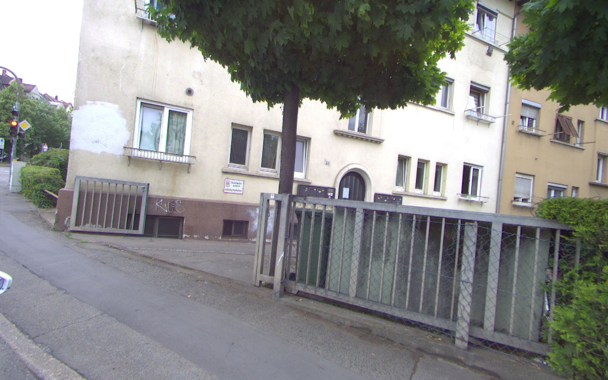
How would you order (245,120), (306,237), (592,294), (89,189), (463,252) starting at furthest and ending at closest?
(245,120) > (89,189) > (306,237) > (463,252) > (592,294)

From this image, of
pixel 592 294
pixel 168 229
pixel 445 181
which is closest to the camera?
pixel 592 294

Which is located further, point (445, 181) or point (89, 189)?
point (445, 181)

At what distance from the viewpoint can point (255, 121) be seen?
26.8 ft

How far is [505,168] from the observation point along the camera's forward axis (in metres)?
12.6

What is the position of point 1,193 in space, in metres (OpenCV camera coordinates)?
(-10.31, -0.17, 10.60)

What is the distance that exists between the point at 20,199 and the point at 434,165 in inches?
523

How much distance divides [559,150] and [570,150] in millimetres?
729

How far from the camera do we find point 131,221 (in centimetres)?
708

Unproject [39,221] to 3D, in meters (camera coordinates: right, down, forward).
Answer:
(-5.89, 0.49, 6.93)

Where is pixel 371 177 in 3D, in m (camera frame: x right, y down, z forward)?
(2.07, -0.64, 9.71)

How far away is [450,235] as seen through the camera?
3119 millimetres

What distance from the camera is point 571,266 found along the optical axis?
260 centimetres

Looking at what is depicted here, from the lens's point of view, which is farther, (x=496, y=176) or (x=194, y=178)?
(x=496, y=176)

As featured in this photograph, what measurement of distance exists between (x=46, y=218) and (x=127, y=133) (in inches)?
98.9

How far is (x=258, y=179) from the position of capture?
8.28 m

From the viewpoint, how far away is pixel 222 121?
25.7 ft

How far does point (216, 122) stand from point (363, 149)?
4425 millimetres

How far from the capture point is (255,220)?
8163 millimetres

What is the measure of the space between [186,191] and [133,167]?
121 cm

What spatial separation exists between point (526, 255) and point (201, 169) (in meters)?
6.72

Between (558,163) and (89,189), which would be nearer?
(89,189)

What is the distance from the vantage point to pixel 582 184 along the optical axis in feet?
47.3
